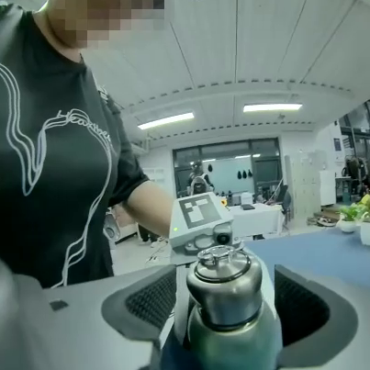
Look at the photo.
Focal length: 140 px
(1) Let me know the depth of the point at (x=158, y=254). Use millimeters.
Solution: That's 2439 mm.
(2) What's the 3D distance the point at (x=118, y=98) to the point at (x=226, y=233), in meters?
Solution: 3.078 m
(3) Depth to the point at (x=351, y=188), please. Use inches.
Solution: I'd estimate 93.1 in.
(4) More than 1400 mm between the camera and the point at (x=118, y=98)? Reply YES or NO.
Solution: YES
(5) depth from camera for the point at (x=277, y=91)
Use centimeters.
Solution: 183.6 cm, roughly.
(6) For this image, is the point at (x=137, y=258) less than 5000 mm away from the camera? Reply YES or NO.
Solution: YES
